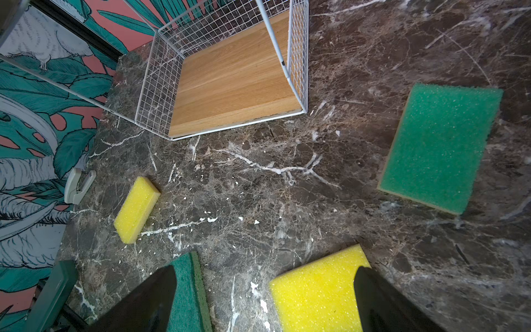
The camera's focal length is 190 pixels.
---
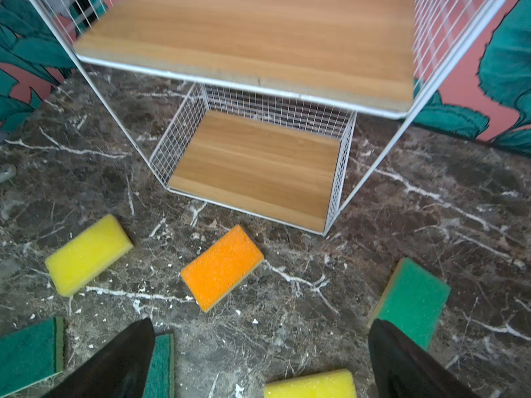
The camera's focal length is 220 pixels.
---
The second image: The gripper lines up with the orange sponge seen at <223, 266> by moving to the left.
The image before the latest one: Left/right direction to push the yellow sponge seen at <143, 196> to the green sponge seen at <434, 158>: right.
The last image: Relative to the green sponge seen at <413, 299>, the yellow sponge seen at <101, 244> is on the left in the image.
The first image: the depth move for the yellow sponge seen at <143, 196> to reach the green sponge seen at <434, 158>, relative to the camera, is closer
